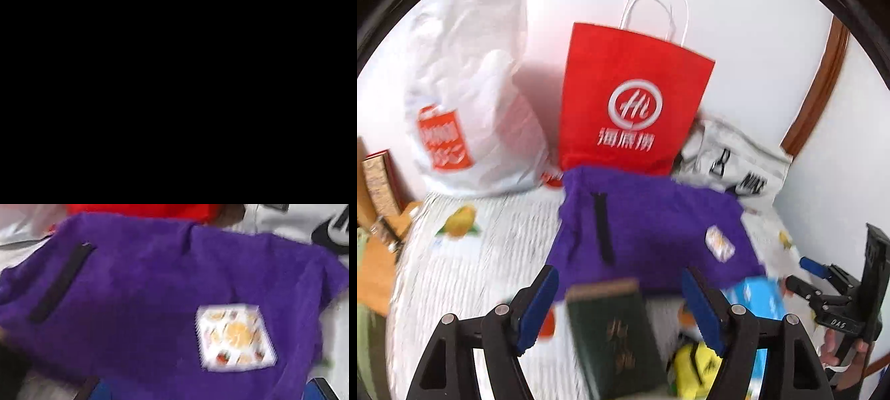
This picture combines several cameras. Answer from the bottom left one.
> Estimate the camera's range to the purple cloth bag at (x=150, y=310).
0.306 m
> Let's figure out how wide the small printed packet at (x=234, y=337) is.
0.063 m
